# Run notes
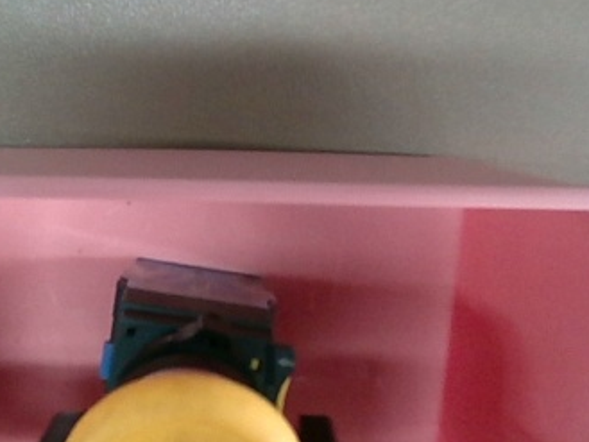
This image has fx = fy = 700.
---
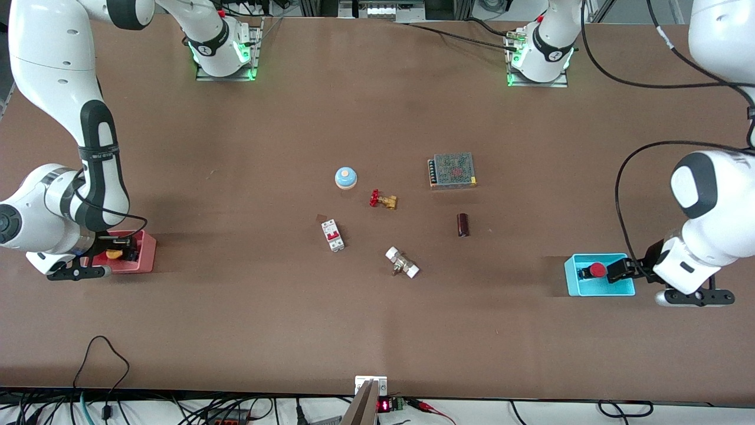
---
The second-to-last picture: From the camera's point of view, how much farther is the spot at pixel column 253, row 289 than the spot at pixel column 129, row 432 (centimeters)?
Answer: approx. 6.0 centimetres
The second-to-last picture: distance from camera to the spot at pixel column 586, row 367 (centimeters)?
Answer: approx. 13.4 centimetres
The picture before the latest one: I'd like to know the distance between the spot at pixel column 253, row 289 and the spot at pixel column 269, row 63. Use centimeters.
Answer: approx. 5.5 centimetres
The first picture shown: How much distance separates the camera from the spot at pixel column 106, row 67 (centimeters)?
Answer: approx. 16.4 centimetres
